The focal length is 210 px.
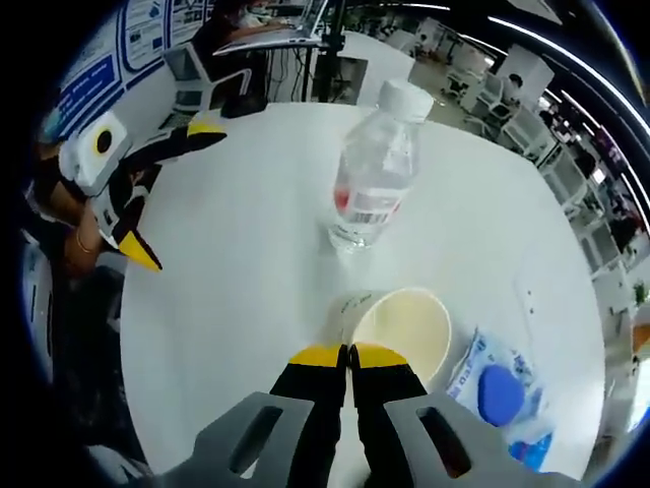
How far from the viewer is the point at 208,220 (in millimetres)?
227

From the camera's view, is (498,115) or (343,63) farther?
(498,115)

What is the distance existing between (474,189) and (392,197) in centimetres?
31.9

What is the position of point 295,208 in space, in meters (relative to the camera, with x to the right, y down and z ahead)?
(-0.064, -0.048, 0.259)

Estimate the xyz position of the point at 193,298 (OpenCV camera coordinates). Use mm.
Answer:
(-162, 54, 182)

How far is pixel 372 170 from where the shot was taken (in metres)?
0.14

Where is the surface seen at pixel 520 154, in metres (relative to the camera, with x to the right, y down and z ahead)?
(2.268, -1.226, 1.945)

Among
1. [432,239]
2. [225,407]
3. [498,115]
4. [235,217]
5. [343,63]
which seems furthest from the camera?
[498,115]

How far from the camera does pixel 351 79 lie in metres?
1.53

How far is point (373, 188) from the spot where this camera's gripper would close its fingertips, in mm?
99

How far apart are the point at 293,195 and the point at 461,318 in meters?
0.27

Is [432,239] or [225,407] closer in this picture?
[225,407]

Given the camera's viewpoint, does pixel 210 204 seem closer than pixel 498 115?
Yes

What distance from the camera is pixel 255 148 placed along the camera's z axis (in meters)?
0.30

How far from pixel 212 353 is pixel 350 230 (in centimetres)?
18.4

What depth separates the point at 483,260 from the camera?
0.936 ft

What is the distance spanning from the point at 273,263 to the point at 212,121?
0.36 metres

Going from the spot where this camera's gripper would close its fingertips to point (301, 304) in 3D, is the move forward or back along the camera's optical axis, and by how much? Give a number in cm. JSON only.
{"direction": "forward", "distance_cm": 8.0}

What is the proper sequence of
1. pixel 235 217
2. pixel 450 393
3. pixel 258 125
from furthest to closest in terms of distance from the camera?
1. pixel 258 125
2. pixel 235 217
3. pixel 450 393

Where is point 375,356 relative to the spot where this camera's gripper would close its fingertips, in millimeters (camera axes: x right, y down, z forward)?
(2, -5, -37)

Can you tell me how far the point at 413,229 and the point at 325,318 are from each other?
165mm

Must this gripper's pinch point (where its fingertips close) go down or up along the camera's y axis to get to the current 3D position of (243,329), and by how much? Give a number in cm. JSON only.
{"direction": "down", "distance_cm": 2.4}

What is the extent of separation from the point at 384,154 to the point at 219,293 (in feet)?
0.66

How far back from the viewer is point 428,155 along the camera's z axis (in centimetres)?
38.6

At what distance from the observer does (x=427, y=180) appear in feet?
1.12

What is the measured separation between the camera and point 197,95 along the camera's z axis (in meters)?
0.83

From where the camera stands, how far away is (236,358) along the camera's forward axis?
16.7cm
